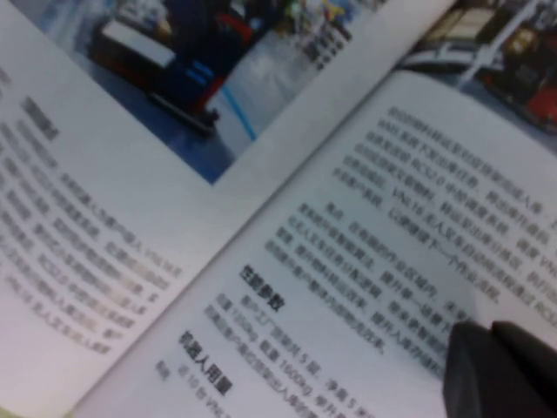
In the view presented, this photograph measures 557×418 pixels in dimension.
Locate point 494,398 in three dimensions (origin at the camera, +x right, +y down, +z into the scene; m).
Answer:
(0.035, 0.028, 0.085)

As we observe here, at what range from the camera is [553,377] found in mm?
91

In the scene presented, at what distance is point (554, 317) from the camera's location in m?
0.128

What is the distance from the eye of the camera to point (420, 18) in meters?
0.166

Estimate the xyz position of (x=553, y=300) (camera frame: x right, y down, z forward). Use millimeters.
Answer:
(67, 20, 130)

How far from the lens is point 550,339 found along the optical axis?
0.417 ft

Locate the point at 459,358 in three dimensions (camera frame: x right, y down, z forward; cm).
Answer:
(3.7, 2.8, 10.8)

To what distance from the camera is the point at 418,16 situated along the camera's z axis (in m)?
0.166

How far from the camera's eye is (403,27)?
0.546 ft

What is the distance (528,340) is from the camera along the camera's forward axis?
0.105m

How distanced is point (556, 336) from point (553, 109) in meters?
0.062

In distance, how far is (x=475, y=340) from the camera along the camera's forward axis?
0.105 meters

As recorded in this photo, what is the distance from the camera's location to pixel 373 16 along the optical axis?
17.0 cm
